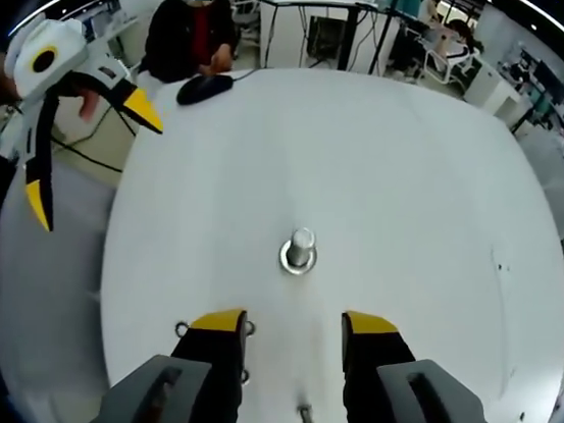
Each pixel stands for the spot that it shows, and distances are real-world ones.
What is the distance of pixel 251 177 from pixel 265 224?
65 mm

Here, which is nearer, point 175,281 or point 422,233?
point 175,281

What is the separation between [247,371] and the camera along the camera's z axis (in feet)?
0.53

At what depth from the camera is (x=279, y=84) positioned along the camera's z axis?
36.4 centimetres

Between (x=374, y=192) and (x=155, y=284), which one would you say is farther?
(x=374, y=192)

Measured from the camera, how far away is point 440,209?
0.827 feet

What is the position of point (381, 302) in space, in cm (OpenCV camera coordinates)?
(10.5, 9.5, 19.7)

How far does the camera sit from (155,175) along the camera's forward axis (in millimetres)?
261

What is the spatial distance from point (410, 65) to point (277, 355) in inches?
91.35

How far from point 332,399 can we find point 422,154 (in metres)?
0.37

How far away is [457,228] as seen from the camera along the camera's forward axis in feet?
0.78

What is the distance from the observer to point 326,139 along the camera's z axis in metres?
0.30

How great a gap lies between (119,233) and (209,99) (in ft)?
0.89

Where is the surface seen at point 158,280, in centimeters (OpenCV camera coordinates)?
(-13.5, 7.4, 19.9)

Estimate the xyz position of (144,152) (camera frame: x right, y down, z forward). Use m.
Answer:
(-0.216, -0.095, 0.282)

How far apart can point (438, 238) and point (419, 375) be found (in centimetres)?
25.1

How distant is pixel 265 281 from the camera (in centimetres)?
20.6

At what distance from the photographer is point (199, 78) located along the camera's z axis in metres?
0.32

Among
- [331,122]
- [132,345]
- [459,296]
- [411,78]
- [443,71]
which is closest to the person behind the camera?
[132,345]

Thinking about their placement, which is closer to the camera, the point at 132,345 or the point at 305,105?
the point at 132,345

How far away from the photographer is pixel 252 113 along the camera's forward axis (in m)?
0.32

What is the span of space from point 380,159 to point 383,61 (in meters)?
1.95

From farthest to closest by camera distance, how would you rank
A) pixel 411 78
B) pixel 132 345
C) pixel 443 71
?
1. pixel 411 78
2. pixel 443 71
3. pixel 132 345
